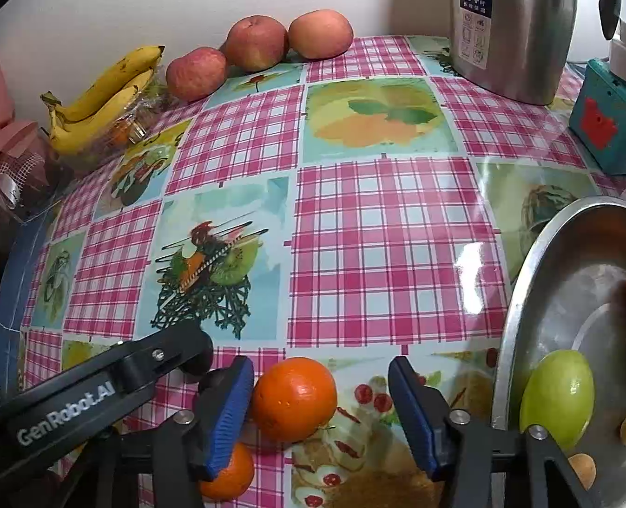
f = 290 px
<question>Of the surface at (313,453) and the surface at (176,408), which sits deeper in the scene?</question>
<answer>the surface at (176,408)</answer>
<question>In three-dimensional space, how far apart are the surface at (222,341) and the surface at (113,297) (mm)?</question>
<answer>121 mm</answer>
<question>Taking depth into account, what's the distance between the surface at (176,408) and the surface at (313,453) (mm)?</question>
<answer>89 mm</answer>
<question>Determine the distance from the surface at (425,182) to the surface at (252,495). I need it in mm.</question>
<answer>213 mm</answer>
<question>the depth at the surface at (222,341) (mm)?</question>
<answer>154 mm</answer>
<question>Could you estimate how far the surface at (252,495) is from the camera (mm)?</question>
<answer>110 mm</answer>
